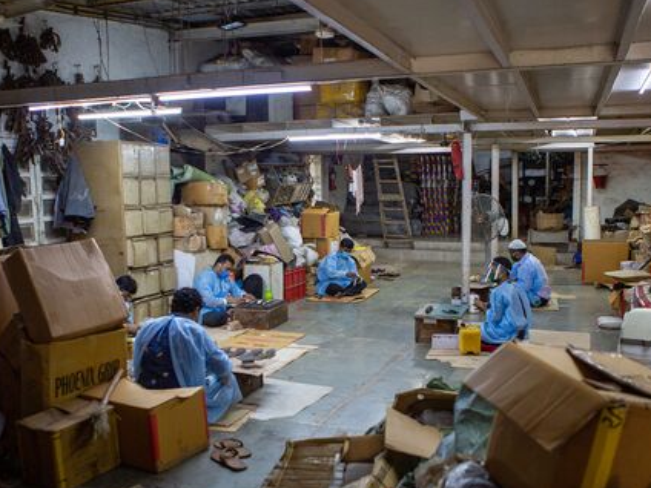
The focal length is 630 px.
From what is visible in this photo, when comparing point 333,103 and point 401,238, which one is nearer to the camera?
point 333,103

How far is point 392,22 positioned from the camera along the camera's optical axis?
4.28 m

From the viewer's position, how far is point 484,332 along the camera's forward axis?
7.66m

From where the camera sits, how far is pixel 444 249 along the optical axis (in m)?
17.0

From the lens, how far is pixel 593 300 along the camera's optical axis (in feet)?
36.2

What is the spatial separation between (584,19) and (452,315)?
4815mm

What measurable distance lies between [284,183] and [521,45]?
9496 millimetres

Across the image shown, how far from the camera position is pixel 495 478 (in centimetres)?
226

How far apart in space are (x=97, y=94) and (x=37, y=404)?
3.13 m

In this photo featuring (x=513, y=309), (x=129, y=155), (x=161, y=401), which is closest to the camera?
(x=161, y=401)

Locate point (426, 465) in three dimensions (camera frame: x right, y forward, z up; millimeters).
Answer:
(446, 2755, -983)

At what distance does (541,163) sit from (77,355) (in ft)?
55.3

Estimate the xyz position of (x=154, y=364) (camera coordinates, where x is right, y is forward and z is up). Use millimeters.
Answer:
(-1472, 5402, -1038)

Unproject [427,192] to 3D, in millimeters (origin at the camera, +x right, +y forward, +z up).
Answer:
(2991, 18542, 1496)

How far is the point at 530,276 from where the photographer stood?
401 inches

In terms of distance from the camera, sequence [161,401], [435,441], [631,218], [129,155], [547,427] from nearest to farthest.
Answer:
1. [547,427]
2. [435,441]
3. [161,401]
4. [129,155]
5. [631,218]

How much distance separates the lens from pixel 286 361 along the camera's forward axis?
24.7ft

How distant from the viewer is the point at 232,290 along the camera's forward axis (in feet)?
32.9

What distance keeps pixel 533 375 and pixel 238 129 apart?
964 centimetres

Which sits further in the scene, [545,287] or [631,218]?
[631,218]

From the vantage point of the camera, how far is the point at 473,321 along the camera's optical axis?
844cm

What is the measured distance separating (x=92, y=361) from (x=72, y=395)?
0.29 meters

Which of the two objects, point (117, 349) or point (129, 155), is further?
point (129, 155)
